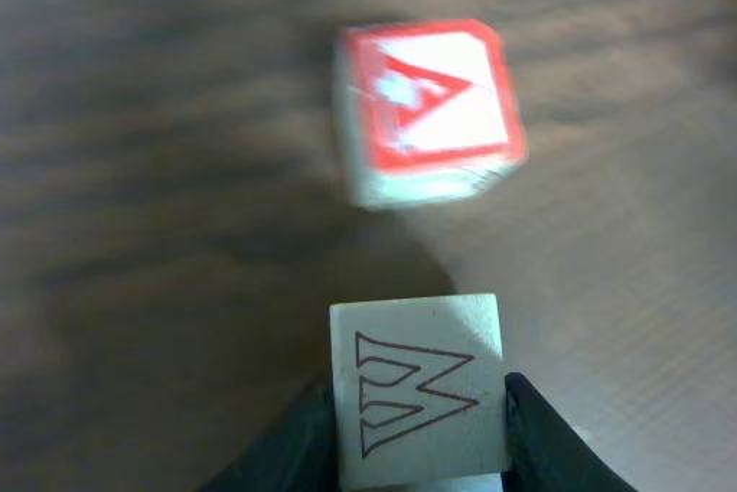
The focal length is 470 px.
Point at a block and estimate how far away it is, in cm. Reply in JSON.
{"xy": [417, 346], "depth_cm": 8.3}
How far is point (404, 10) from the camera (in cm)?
12.7
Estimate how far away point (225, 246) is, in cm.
10.7
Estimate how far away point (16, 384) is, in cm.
9.4
